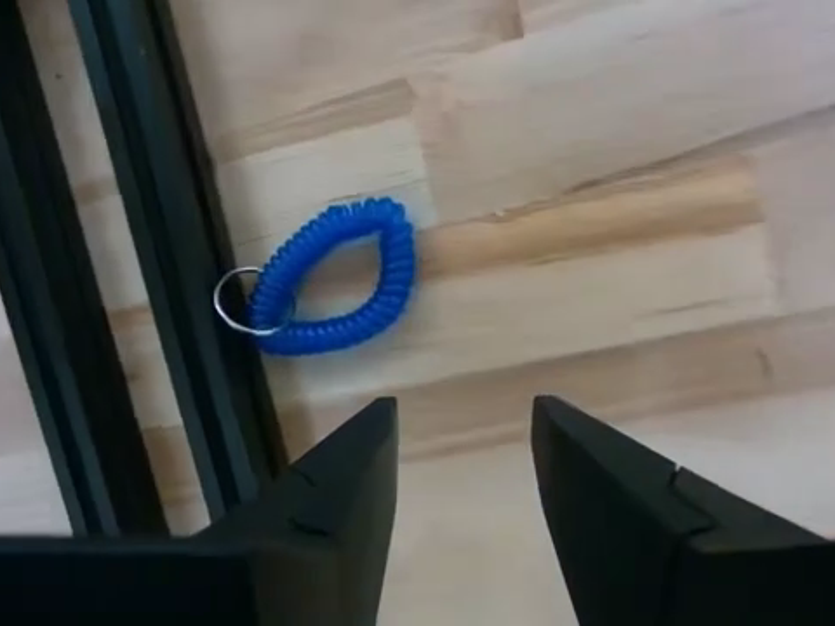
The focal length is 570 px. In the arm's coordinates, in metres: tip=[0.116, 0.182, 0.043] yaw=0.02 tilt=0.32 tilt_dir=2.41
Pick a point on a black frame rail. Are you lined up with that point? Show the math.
Black frame rail: at (171, 251)
Going straight down, the gripper lands at: (499, 358)
Gap right in the image ≈ -0.094 m
Gap up in the image ≈ 0.032 m
Image right, in the arm's axes = (cos(yaw), sin(yaw)) = (cos(0.02), sin(0.02)) = (1.000, 0.020)
Image up, in the arm's axes = (-sin(yaw), cos(yaw)) = (-0.020, 1.000)
Move = gap right * image right + gap up * image up = -0.094 * (1.000, 0.020) + 0.032 * (-0.020, 1.000) = (-0.095, 0.030) m
New position = tip + move = (0.116, 0.182) + (-0.095, 0.030) = (0.021, 0.212) m
Length of the move = sqrt((-0.095)^2 + 0.030^2) = 0.100 m
Lined up (within 0.02 m)? 0.100 >= 0.02, so no
